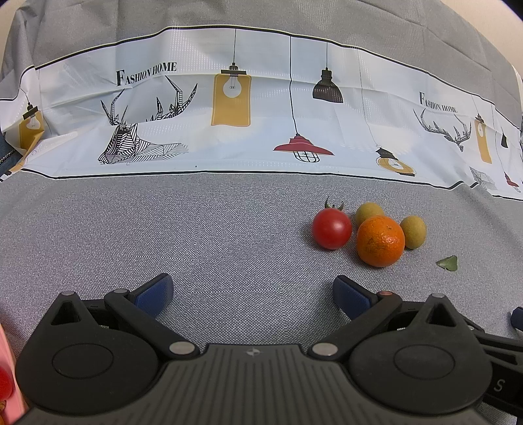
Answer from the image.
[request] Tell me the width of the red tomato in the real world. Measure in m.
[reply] 0.032
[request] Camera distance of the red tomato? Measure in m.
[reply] 0.171
